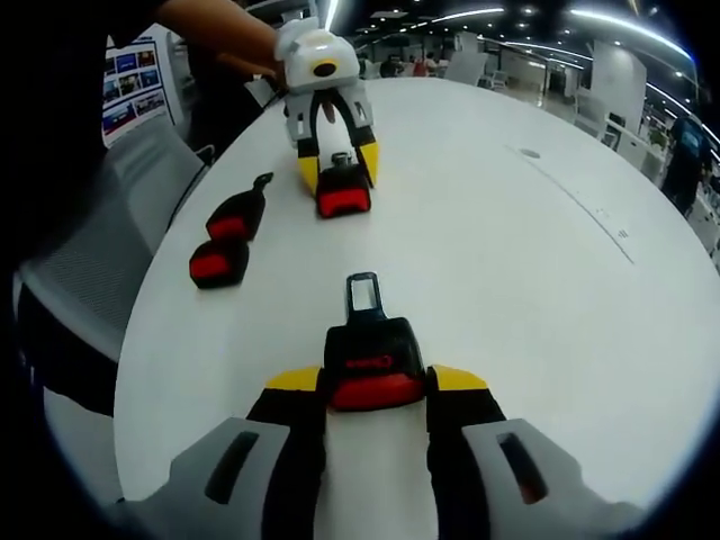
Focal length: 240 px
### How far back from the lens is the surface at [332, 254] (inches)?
7.8 inches

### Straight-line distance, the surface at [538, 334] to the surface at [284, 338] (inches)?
6.9 inches

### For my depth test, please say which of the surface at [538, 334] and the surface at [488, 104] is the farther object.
the surface at [488, 104]

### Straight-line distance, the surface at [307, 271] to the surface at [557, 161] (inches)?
19.3 inches

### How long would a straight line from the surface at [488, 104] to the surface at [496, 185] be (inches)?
26.1 inches

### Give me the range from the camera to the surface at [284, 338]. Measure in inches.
5.9 inches

